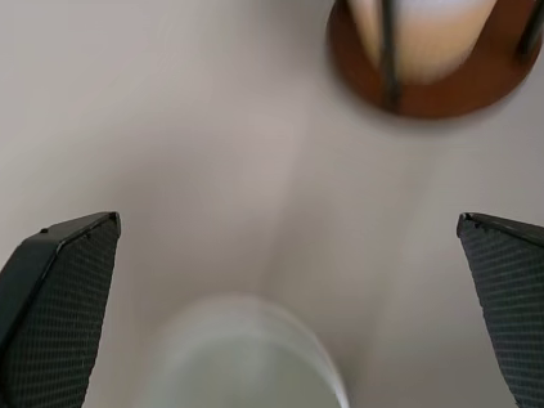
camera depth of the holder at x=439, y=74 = 9.8 in
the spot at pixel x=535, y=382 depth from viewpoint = 3.3 in
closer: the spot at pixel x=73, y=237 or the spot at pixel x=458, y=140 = the spot at pixel x=73, y=237
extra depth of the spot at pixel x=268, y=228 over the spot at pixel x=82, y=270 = 7.3 in
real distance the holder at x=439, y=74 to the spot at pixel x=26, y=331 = 9.2 in
